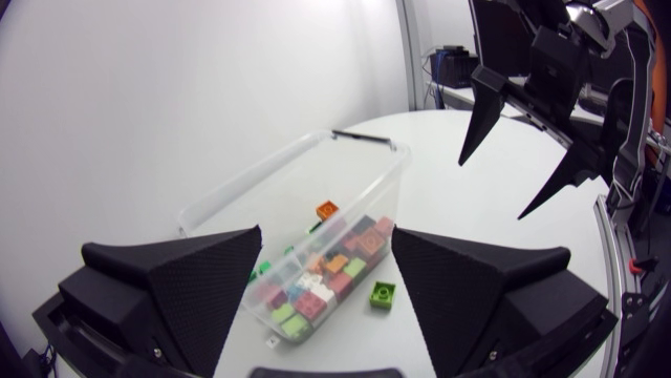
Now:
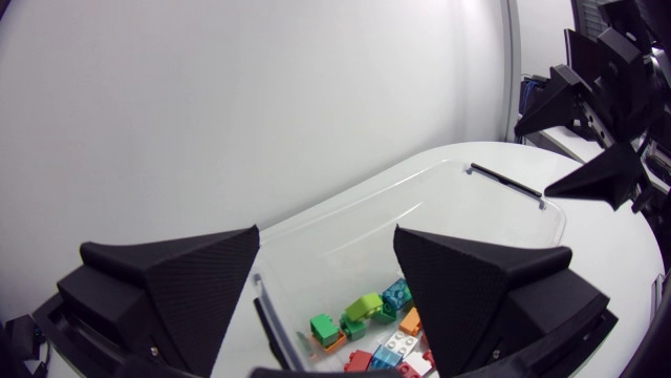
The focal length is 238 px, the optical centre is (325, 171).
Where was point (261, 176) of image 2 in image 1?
[192, 179]
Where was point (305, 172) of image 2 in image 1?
[227, 170]
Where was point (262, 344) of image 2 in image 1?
hidden
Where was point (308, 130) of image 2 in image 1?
[222, 135]
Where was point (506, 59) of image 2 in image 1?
[404, 36]
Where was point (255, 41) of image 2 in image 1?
[169, 72]
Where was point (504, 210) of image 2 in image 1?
[367, 160]
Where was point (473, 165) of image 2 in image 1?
[334, 132]
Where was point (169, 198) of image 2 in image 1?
[125, 211]
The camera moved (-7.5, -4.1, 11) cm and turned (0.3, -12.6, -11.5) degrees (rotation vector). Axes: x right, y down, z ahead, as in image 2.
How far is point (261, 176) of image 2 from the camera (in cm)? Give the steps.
Match in image 1: (192, 179)
Lens distortion: too large to triangulate
Depth ~ 46.6 cm
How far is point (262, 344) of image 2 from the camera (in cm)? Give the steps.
Match in image 1: hidden, so can't triangulate
Depth ~ 25.4 cm
